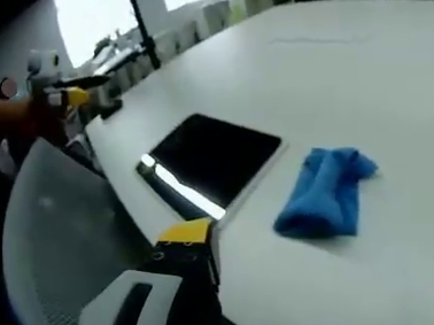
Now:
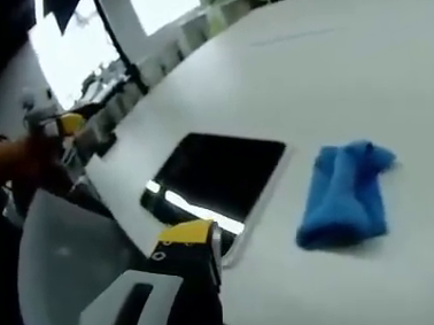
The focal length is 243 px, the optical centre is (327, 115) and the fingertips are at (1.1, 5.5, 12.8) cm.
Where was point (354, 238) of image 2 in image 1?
[327, 233]
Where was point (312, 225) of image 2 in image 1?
[291, 214]
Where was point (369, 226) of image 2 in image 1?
[342, 225]
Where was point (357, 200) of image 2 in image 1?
[336, 200]
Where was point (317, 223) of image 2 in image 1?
[296, 212]
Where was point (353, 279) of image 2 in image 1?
[319, 270]
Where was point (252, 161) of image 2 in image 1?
[247, 149]
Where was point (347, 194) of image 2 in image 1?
[328, 193]
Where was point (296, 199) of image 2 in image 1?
[281, 189]
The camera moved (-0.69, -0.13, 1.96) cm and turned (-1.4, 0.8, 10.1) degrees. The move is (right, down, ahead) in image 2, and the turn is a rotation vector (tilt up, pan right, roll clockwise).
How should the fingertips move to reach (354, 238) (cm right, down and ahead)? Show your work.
Match in image 1: (327, 233)
Lens distortion: too large to triangulate
Depth by eye ≈ 17.5 cm
Right of the camera ≈ 2.1 cm
Down from the camera ≈ 9.8 cm
Offset = (right, down, depth) − fingertips = (2.1, 9.8, 17.5) − (1.1, 5.5, 12.8) = (1.0, 4.3, 4.7) cm
Would closing now pinch that exact spot? no
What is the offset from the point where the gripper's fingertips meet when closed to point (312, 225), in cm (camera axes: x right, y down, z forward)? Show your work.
Match in image 1: (291, 214)
Lens distortion: small
Corrected for the turn = (291, 214) rotated by (1.4, -0.8, -10.1) degrees = (305, 212)
Disparity in y = 212 − 225 = -13 px
Pixels from centre = 212 − 115 = 97 px
Depth = (focal length × move down − pixels from centre × move ahead) ÷ disparity = (243 × (-0.13) − 97 × 1.96) ÷ (-13) = (-31.59 − 190.12) ÷ (-13) = -221.71 ÷ (-13) = 17.1 cm
Right of the camera ≈ -1.1 cm
Down from the camera ≈ 8.4 cm
Offset = (right, down, depth) − fingertips = (-1.1, 8.4, 17.1) − (1.1, 5.5, 12.8) = (-2.2, 2.9, 4.3) cm
Would closing now pinch that exact spot? no
